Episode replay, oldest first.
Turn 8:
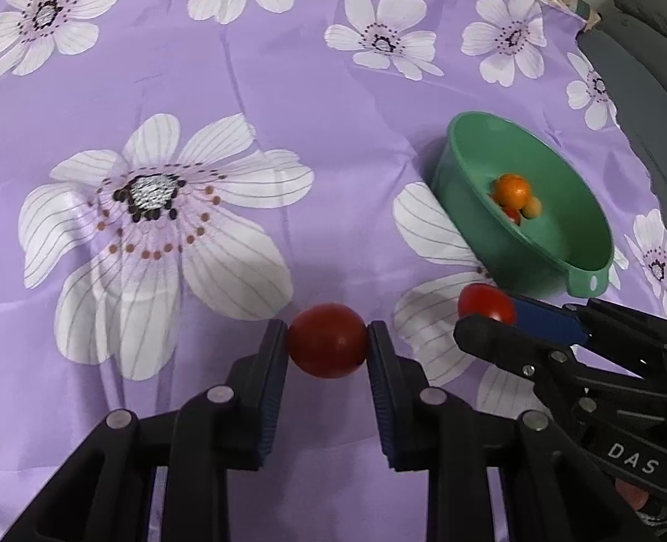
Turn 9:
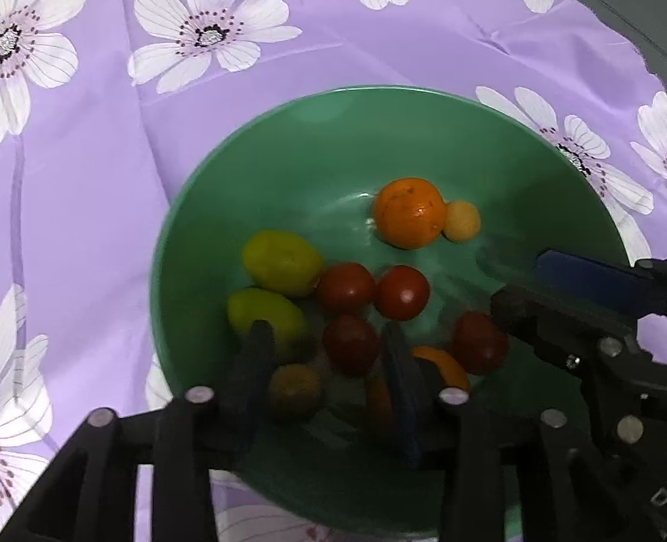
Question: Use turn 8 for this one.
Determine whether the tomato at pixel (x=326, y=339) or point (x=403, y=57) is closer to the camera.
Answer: tomato at pixel (x=326, y=339)

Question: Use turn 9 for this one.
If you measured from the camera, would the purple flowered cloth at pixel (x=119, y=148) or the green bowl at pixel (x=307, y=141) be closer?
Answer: green bowl

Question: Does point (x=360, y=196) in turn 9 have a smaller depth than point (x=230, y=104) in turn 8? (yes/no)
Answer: Yes

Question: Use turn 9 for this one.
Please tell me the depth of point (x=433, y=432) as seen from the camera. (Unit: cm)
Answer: 7.0

